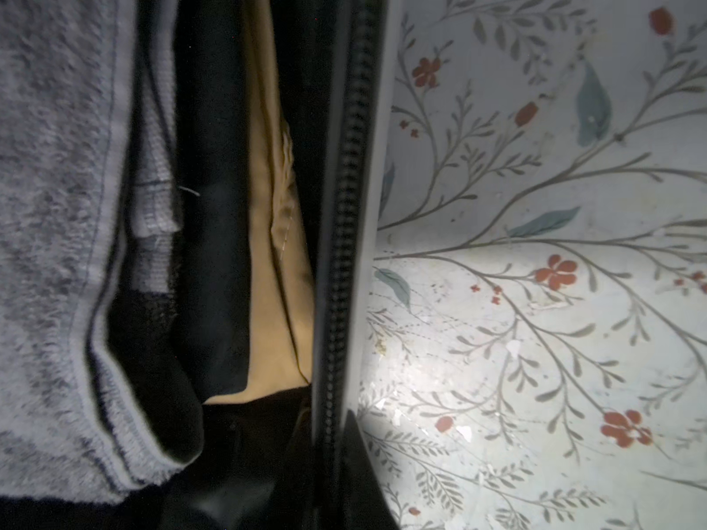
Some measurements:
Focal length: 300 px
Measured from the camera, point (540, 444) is 16.2 cm away.
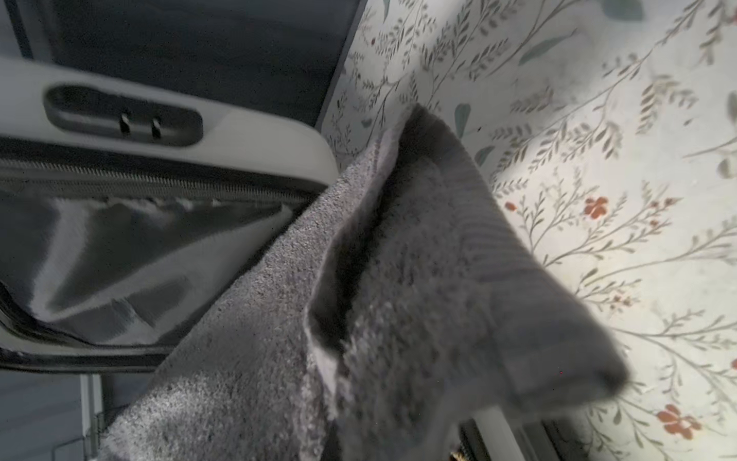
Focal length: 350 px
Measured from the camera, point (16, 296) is 35.1 cm away.
